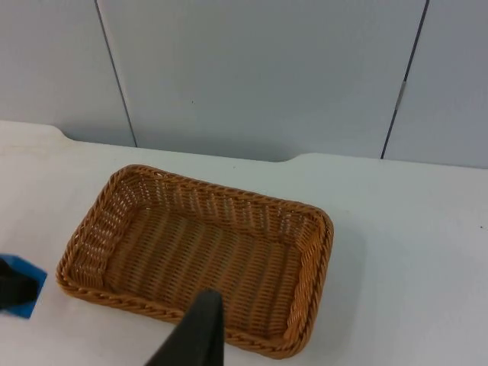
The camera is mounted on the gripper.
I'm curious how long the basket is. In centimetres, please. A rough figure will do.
30
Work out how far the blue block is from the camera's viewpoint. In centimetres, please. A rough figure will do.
47
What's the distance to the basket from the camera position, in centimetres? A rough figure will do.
60
